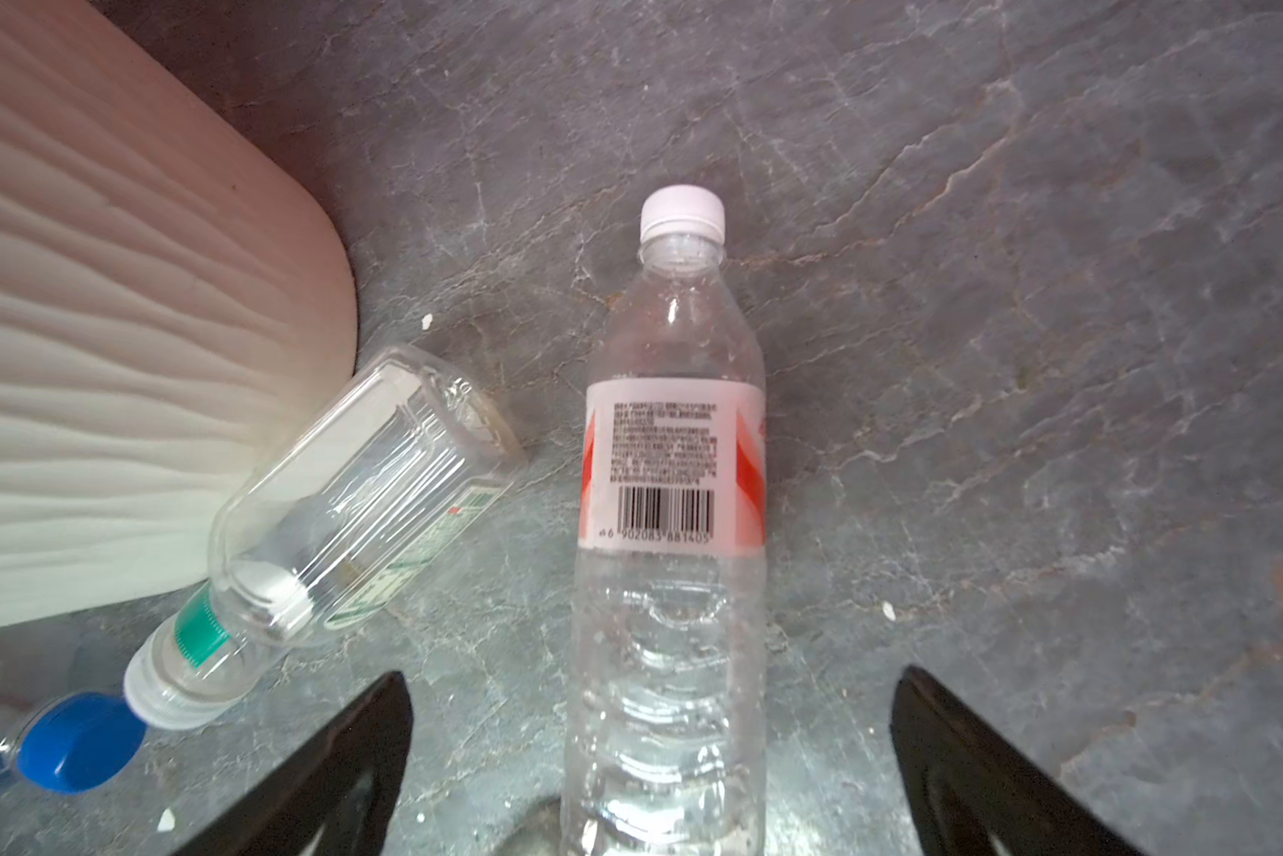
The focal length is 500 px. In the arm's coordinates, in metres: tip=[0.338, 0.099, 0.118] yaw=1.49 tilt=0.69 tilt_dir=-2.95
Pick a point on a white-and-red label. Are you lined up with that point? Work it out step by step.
White-and-red label: at (675, 436)
Where the gripper would land if lowered straight down: (677, 641)
Offset right in the image ≈ 0.002 m
Offset up in the image ≈ 0.054 m
Image right, in the arm's axes = (cos(yaw), sin(yaw)) = (cos(1.49), sin(1.49)) = (0.081, 0.997)
Image up, in the arm's axes = (-sin(yaw), cos(yaw)) = (-0.997, 0.081)
Move = offset right · image right + offset up · image up = 0.002 · (0.081, 0.997) + 0.054 · (-0.997, 0.081) = (-0.054, 0.006) m
Target = tip + move = (0.338, 0.099) + (-0.054, 0.006) = (0.284, 0.105) m
Length of the move = √((-0.054)² + 0.006²) = 0.054 m
Lined up (within 0.02 m)? 0.054 ≥ 0.02, so no
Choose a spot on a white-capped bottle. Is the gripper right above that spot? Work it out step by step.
White-capped bottle: at (665, 744)
Where the gripper would land if lowered straight down: (677, 641)
Offset right in the image ≈ -0.005 m
Offset up in the image ≈ -0.027 m
Image right, in the arm's axes = (cos(yaw), sin(yaw)) = (cos(1.49), sin(1.49)) = (0.081, 0.997)
Image up, in the arm's axes = (-sin(yaw), cos(yaw)) = (-0.997, 0.081)
Move = offset right · image right + offset up · image up = -0.005 · (0.081, 0.997) + (-0.027) · (-0.997, 0.081) = (0.027, -0.007) m
Target = tip + move = (0.338, 0.099) + (0.027, -0.007) = (0.365, 0.092) m
Length of the move = √(0.027² + (-0.007)²) = 0.028 m
Lined up (within 0.02 m)? 0.028 ≥ 0.02, so no
